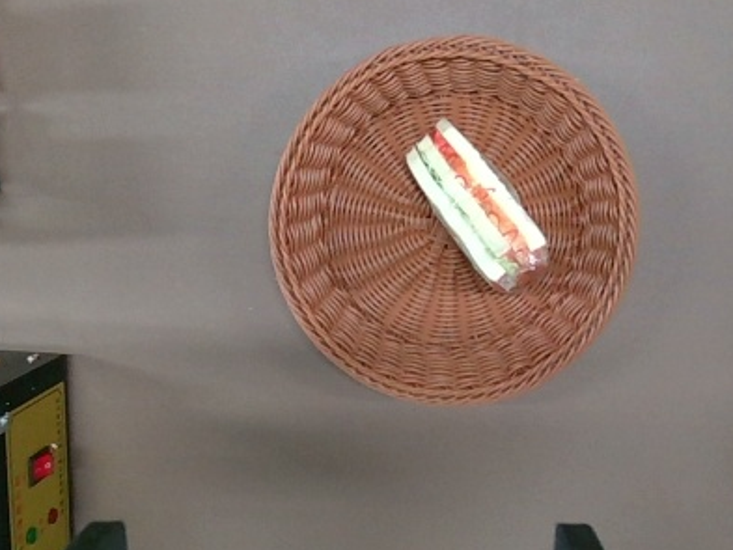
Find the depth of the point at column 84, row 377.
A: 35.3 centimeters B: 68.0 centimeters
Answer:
B
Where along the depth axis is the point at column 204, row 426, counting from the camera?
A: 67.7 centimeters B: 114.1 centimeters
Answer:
A
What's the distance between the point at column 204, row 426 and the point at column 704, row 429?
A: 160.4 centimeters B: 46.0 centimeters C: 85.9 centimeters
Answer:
B
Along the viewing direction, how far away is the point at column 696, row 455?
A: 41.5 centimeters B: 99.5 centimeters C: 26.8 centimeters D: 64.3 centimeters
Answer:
D
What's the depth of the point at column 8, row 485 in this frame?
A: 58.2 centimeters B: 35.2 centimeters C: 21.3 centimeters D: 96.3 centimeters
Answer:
A
